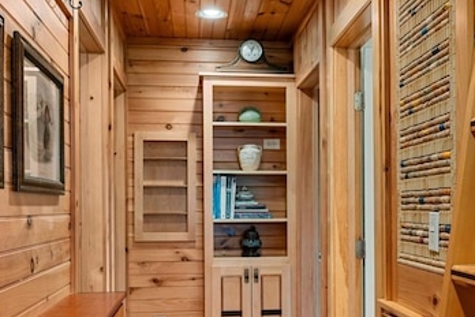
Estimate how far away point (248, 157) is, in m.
4.094
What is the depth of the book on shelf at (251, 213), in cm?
411.7
